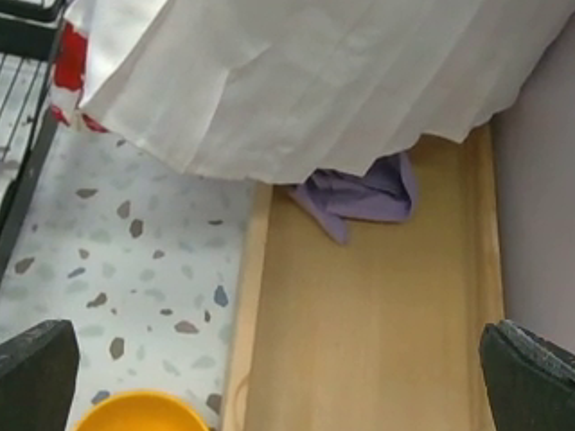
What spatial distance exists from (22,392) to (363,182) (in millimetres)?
603

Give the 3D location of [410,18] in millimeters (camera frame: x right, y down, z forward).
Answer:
(76, -122, 445)

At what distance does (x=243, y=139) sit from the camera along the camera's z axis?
444 mm

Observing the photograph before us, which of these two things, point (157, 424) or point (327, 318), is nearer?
point (157, 424)

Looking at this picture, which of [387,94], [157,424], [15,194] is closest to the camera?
[387,94]

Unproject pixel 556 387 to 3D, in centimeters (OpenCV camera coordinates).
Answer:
(4.1, 2.6, 10.7)

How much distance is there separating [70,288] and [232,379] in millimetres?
175

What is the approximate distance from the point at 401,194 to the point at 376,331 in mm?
145

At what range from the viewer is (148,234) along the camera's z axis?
2.164 ft

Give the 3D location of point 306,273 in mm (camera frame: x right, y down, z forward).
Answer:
(17, 55, 665)

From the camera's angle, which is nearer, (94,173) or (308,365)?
(308,365)

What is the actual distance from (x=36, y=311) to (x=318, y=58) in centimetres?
33.9

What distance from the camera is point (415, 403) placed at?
2.028 ft

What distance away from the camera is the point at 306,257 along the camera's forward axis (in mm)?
673

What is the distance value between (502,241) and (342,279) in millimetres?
165

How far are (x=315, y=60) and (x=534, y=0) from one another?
0.205 meters

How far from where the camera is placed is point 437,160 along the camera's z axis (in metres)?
0.767

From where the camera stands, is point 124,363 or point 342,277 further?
point 342,277

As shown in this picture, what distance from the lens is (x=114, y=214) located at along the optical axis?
66.5 centimetres

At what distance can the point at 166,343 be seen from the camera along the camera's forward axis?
607mm

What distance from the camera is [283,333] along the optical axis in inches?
24.74

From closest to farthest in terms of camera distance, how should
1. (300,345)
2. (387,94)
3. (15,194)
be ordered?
(387,94)
(15,194)
(300,345)

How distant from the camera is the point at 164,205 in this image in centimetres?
68.0
